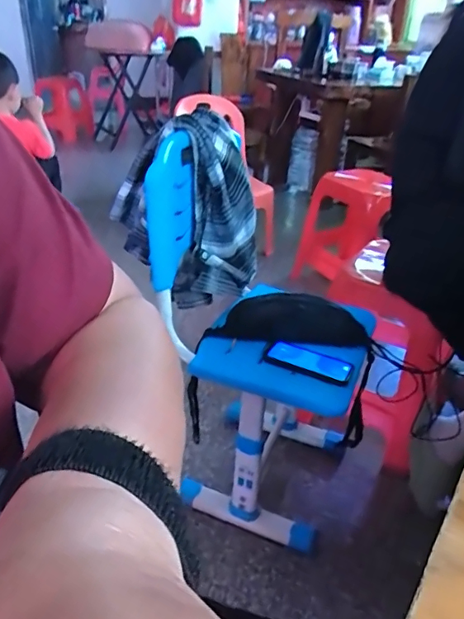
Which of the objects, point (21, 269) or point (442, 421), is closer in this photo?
point (21, 269)

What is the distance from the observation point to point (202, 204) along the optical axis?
1.018 m

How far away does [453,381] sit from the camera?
1202 mm

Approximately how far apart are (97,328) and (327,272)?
177.9 centimetres

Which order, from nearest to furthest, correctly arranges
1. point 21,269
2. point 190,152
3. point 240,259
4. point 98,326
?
point 21,269 → point 98,326 → point 190,152 → point 240,259

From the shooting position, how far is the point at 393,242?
1.151 meters

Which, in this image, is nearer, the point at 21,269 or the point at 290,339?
the point at 21,269

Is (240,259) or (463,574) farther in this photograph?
(240,259)

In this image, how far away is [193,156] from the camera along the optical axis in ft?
3.175

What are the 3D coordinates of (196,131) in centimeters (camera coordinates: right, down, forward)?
(-6.7, -34.0, 94.6)

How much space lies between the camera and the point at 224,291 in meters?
1.069

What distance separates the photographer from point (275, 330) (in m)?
0.995

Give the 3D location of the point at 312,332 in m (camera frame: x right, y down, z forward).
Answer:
(0.164, 0.046, 1.008)

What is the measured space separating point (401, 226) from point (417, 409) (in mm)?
399

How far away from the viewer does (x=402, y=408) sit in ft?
3.505

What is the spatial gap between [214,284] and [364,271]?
38.5 centimetres

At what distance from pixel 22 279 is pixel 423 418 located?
999 millimetres

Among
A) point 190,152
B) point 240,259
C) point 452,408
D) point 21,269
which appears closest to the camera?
point 21,269

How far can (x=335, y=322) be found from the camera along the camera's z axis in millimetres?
1004

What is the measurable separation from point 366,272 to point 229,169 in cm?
44.3

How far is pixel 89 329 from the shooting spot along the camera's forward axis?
0.810 feet

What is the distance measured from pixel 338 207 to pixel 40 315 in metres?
2.700

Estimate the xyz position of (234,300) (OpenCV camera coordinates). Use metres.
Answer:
(0.005, -0.019, 1.086)
